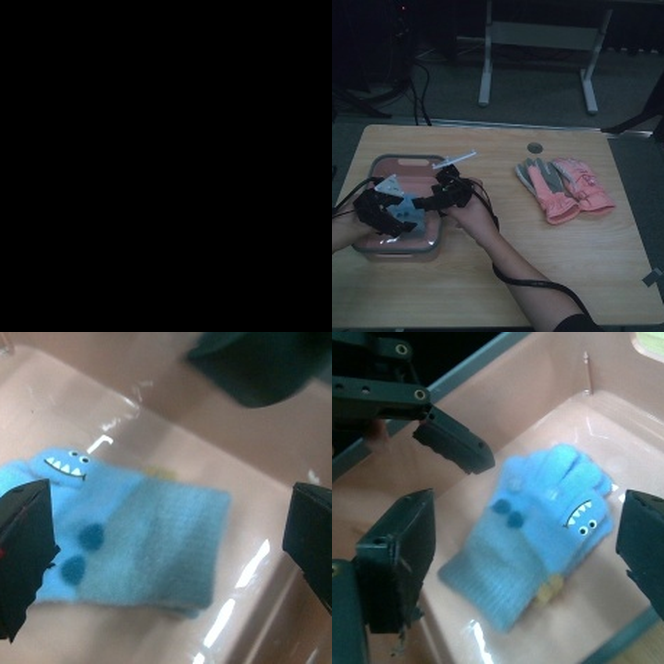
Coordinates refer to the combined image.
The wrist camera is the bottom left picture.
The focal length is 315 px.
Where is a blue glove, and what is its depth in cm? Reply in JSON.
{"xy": [123, 534], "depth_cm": 14.5}
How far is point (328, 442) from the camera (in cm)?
13.5
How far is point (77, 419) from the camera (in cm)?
19.9
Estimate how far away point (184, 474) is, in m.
0.184
